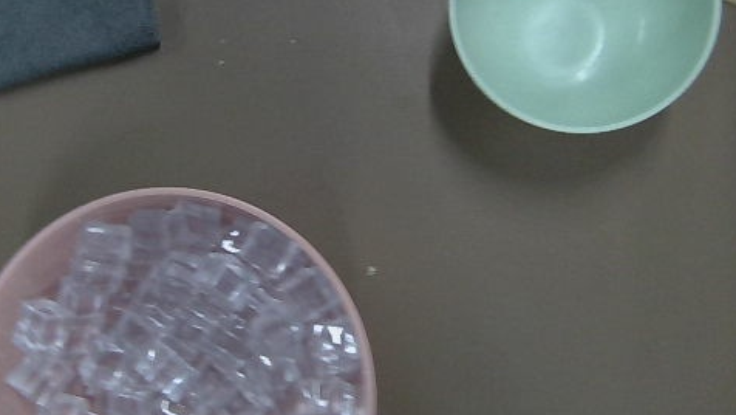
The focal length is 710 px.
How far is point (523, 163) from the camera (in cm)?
41.6
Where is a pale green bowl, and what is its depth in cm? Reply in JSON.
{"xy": [583, 2], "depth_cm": 41.1}
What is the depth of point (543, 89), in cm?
40.8
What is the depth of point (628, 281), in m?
0.407
